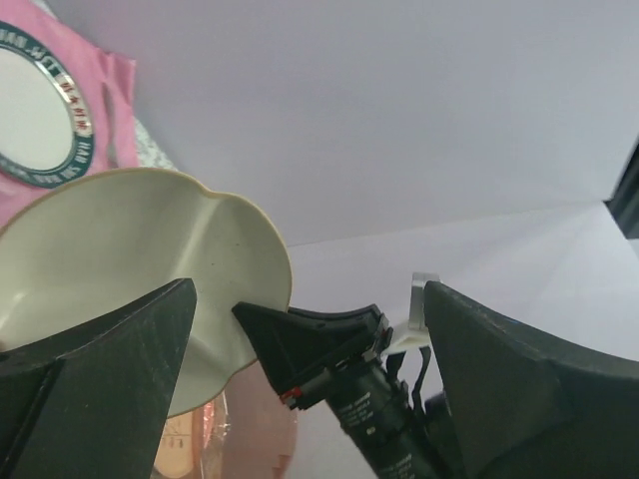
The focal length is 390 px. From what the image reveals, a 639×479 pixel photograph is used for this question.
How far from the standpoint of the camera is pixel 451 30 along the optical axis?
632mm

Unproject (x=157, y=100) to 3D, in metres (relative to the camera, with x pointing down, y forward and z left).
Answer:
(-0.267, 0.726, 0.288)

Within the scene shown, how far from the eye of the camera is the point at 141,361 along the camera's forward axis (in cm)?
10.4

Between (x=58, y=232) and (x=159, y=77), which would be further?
(x=159, y=77)

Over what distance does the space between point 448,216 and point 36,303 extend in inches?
37.88

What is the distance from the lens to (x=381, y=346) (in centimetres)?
30.5

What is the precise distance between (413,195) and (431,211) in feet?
0.282

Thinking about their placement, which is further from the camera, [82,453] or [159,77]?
[159,77]

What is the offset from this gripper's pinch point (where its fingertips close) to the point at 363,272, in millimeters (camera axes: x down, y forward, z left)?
(61, 894, -140)

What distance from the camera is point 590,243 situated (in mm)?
939

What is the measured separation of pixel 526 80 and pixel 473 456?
78.6cm

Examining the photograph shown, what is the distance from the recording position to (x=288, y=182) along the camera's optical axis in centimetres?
92.0

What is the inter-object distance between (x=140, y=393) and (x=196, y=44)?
26.23 inches

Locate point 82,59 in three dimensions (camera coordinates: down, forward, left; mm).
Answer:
(-284, 598, 355)

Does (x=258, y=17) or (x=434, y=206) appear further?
(x=434, y=206)

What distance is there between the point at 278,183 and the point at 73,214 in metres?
0.689

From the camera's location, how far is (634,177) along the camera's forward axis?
0.967 m

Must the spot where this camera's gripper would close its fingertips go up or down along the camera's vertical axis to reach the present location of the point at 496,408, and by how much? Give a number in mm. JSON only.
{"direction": "down", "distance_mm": 21}

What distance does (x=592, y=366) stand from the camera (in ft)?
0.229

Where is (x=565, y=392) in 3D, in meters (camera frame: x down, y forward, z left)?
(0.026, 0.067, -0.044)

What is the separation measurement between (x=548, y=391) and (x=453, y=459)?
258mm

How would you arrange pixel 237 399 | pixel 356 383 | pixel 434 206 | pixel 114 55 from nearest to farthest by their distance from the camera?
1. pixel 356 383
2. pixel 114 55
3. pixel 237 399
4. pixel 434 206

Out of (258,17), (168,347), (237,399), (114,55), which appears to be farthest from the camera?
(237,399)

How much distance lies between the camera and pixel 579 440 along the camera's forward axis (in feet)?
0.211

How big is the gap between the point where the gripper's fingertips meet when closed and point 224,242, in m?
0.178

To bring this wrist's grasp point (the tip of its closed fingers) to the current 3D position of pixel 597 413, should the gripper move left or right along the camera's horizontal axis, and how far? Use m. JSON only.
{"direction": "right", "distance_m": 0.045}

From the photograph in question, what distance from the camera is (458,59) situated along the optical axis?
674 mm
